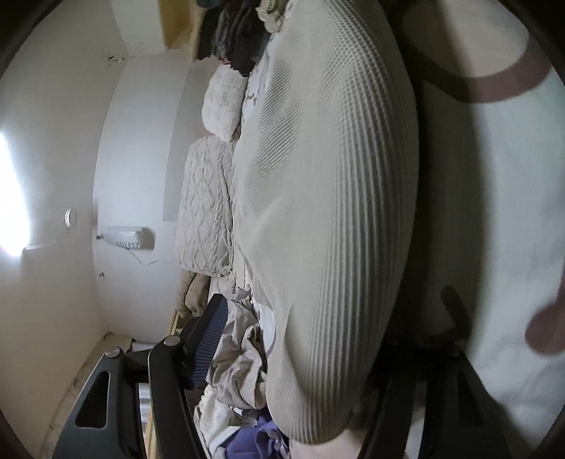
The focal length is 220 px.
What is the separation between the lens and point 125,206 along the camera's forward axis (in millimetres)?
1130

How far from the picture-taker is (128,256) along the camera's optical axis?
1168 mm

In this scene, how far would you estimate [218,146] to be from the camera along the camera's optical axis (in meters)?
0.869

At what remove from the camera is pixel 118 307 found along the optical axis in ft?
3.823

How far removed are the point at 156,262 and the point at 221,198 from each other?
2.362 ft

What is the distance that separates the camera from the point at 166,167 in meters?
1.185

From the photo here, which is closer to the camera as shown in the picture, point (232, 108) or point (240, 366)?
point (240, 366)

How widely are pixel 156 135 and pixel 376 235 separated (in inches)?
60.34

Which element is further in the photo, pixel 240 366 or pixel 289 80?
pixel 240 366

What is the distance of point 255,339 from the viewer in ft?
1.179

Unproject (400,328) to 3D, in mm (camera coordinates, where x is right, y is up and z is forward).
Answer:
(52, -37, 78)

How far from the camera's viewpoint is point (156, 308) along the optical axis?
1.257 m

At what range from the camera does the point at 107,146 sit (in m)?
1.023

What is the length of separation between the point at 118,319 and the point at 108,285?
0.844ft

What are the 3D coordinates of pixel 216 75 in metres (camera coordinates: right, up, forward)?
(-0.276, 0.726, 0.713)

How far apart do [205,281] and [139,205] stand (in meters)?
0.694

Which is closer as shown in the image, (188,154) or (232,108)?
(232,108)
